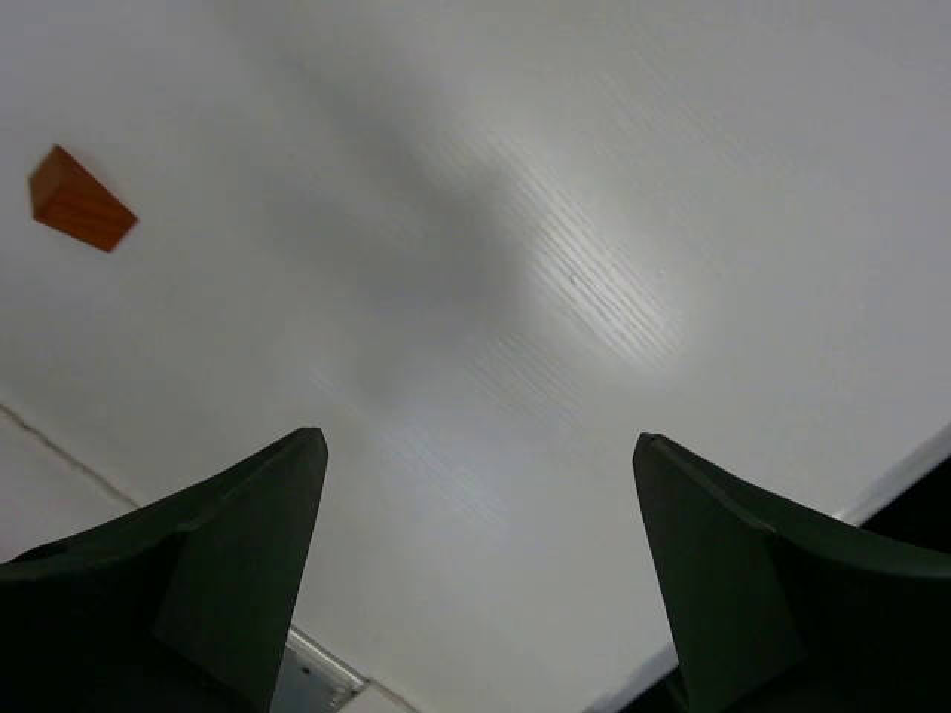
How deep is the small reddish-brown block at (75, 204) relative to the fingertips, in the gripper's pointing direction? approx. 195 mm
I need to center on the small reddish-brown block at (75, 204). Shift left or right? left
